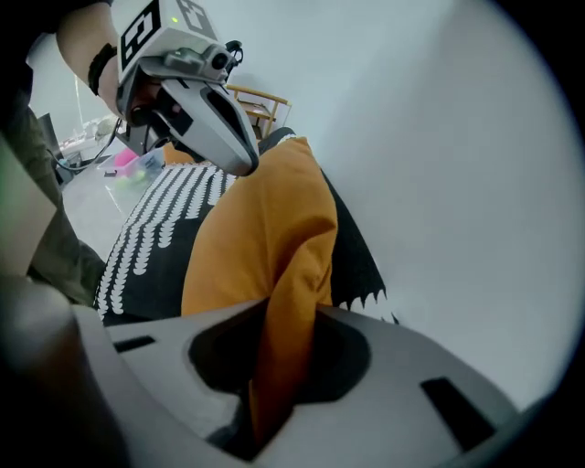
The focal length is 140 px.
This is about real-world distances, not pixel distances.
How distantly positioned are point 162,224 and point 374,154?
0.609m

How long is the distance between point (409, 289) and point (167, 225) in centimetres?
61.5

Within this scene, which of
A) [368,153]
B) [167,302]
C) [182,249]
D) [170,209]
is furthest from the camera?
[170,209]

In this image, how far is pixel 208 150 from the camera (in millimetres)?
96

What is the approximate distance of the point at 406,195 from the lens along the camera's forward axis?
144mm

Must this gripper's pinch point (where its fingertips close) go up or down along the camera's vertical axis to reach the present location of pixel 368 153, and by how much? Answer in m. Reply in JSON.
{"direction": "up", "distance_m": 0.193}

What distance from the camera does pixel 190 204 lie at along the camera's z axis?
46.7cm

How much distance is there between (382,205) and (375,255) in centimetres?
7.7

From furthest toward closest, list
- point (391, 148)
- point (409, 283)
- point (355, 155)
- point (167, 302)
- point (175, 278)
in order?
point (175, 278) > point (167, 302) > point (355, 155) > point (391, 148) > point (409, 283)

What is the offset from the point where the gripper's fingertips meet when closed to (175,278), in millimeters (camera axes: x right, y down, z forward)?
(-298, 72, 205)

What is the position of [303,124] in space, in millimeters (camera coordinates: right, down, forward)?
(69, -465, 504)

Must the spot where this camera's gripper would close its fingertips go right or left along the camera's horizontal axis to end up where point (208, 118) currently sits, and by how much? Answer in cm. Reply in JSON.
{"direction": "left", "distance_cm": 5.2}

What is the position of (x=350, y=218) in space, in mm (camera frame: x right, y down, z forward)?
(120, -26, 246)

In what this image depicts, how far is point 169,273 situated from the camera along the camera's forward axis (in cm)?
30.9

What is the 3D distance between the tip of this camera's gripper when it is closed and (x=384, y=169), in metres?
0.227

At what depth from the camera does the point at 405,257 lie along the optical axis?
142mm

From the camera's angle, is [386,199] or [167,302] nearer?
[386,199]

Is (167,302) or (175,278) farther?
(175,278)

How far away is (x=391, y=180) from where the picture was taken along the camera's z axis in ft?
0.539

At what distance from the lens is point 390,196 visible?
0.167m

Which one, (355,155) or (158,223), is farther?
(158,223)

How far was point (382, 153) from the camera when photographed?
0.175 meters

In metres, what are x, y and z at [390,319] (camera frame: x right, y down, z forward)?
(0.144, 0.120, 0.146)

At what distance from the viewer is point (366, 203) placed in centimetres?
21.2

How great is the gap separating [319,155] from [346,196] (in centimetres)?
19.2

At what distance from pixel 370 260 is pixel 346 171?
0.181 metres

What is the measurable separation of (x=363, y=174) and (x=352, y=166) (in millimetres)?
38
